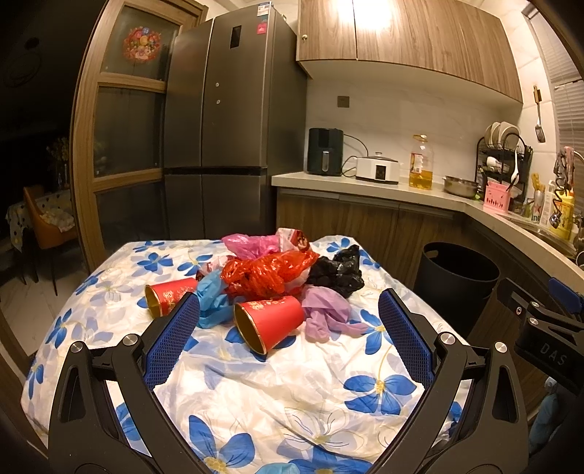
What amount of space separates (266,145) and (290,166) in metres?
0.350

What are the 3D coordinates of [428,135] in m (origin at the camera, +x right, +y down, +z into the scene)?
(0.967, -0.674, 1.222)

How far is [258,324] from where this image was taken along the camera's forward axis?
26.3 cm

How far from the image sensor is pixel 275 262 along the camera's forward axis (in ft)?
1.075

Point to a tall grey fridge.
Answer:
[218, 109]

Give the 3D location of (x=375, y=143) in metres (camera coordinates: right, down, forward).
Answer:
(0.595, -0.617, 1.367)

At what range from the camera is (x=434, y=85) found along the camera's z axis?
1.003 m

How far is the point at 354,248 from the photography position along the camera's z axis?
1.540ft

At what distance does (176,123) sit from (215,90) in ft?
1.070

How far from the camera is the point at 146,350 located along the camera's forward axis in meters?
0.063

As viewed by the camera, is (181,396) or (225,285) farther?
(225,285)

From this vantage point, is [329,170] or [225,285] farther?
[329,170]

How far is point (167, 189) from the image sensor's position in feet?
4.031

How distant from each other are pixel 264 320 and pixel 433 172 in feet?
5.071

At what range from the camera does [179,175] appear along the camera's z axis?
1.159 m

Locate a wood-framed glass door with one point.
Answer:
(123,109)

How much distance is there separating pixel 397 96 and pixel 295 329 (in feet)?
5.254

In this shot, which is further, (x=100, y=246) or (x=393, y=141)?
(x=393, y=141)

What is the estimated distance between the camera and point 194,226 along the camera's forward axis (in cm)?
121.7
